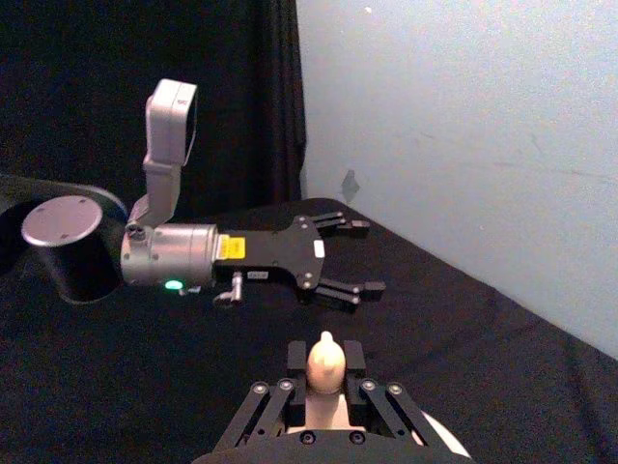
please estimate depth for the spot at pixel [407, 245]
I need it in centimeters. 65.0 centimetres
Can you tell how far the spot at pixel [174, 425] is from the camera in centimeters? 32.9 centimetres
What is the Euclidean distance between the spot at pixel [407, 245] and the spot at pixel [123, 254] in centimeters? 46.9 centimetres
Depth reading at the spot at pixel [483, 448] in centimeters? 30.8 centimetres
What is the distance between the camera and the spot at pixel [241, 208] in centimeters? 99.2 centimetres
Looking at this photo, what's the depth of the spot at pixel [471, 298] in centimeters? 50.1 centimetres
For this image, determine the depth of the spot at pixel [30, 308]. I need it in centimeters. 47.6 centimetres
